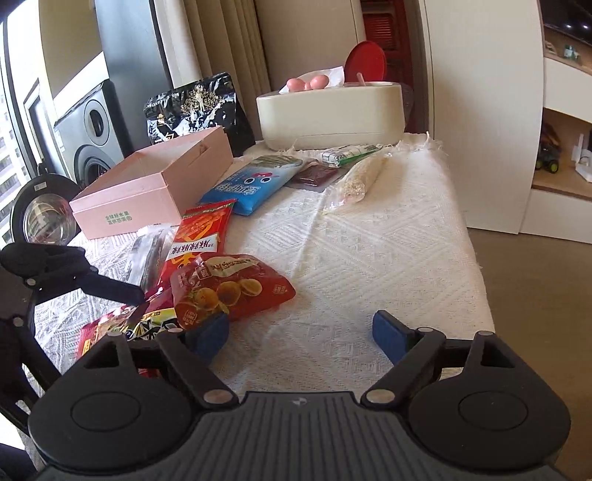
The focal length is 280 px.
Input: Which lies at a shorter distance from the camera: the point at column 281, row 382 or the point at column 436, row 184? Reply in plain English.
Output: The point at column 281, row 382, by the look of it.
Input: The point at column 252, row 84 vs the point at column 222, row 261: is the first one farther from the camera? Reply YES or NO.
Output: YES
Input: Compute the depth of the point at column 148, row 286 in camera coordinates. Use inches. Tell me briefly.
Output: Estimated at 8.5 inches.
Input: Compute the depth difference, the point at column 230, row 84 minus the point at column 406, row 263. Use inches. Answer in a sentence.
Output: It's 8.6 inches deeper.
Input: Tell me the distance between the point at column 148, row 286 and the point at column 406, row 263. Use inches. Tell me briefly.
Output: Around 8.5 inches, point to point.
